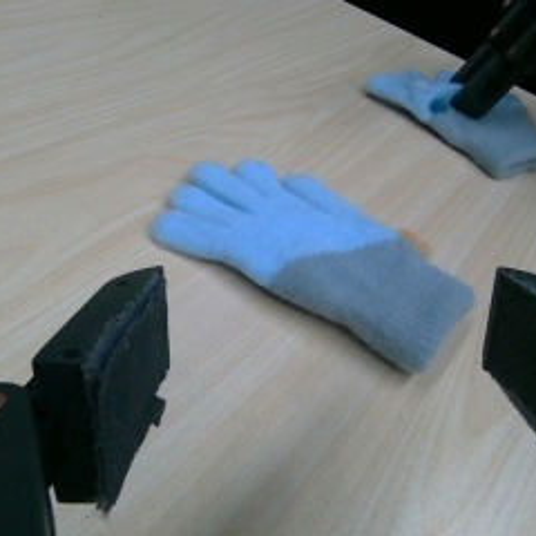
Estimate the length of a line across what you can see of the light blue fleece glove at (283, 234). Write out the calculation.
True size: about 12.9 cm
Opposite edges: (185, 184), (455, 323)
Apparent size = sqrt((455 - 185)^2 + (323 - 184)^2) = 304 px
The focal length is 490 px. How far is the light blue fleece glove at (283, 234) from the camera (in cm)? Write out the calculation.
Depth = focal length * true size / apparent size = 490 * 12.9 / 304 = 20.8 cm
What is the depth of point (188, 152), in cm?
24.7
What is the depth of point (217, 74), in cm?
31.2
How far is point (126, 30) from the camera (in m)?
0.326
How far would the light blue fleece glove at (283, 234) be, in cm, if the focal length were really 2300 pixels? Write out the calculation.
Depth = focal length * true size / apparent size = 2300 * 12.9 / 304 = 97.6 cm
